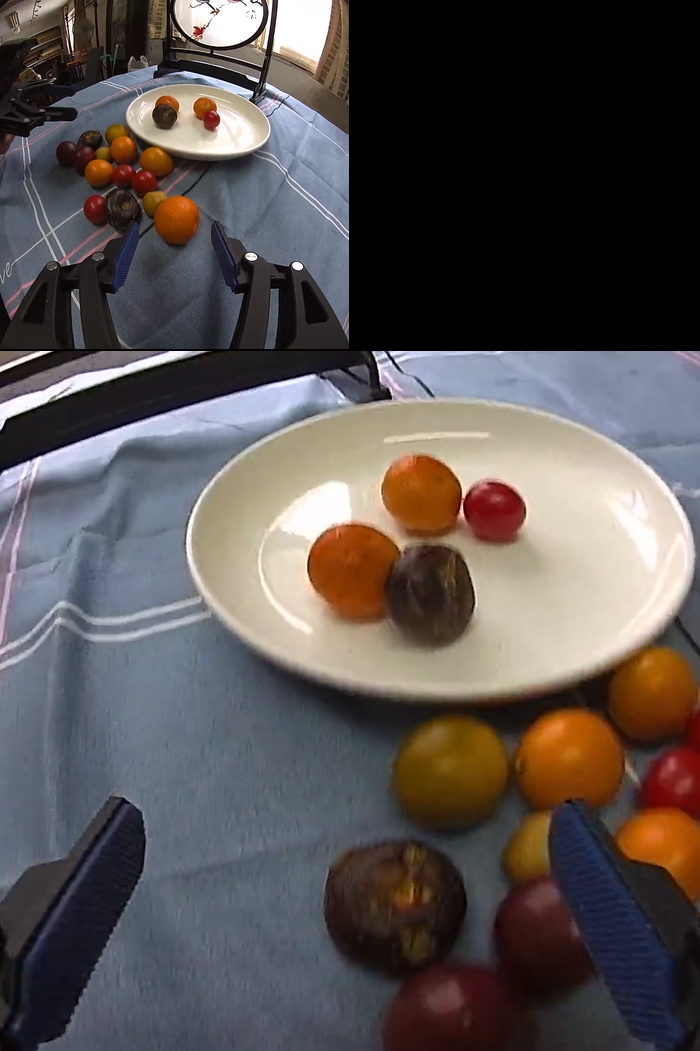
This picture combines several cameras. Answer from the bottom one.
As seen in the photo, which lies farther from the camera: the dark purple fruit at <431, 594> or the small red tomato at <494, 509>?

small red tomato

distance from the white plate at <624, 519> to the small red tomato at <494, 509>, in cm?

8.0

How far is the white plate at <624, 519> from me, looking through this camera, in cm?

29.7

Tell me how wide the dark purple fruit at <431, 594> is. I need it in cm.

3.8

